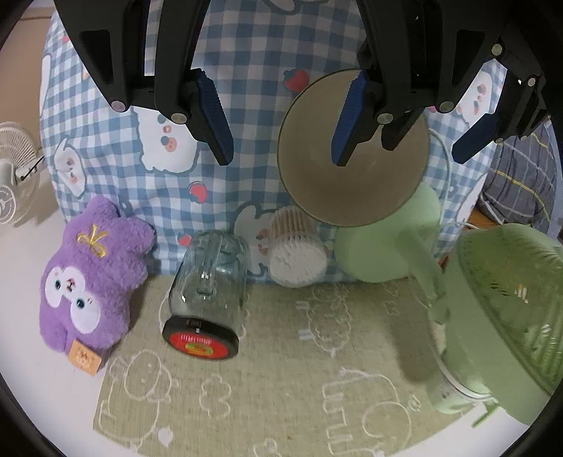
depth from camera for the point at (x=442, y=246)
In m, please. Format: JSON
{"estimate_m": 0.309}

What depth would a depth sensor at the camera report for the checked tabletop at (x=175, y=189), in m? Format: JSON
{"estimate_m": 0.228}

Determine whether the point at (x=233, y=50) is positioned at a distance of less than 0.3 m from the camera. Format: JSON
{"estimate": true}

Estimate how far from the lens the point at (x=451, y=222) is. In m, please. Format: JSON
{"estimate_m": 0.279}

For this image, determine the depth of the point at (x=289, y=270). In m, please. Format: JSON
{"estimate_m": 0.204}

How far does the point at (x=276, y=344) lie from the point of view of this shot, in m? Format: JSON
{"estimate_m": 0.235}

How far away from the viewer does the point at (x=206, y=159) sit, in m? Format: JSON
{"estimate_m": 0.212}

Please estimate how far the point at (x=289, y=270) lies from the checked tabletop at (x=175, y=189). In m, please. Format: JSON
{"estimate_m": 0.157}

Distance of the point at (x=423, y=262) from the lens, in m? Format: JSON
{"estimate_m": 0.215}

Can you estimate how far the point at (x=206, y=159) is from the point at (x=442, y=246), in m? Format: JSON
{"estimate_m": 0.395}

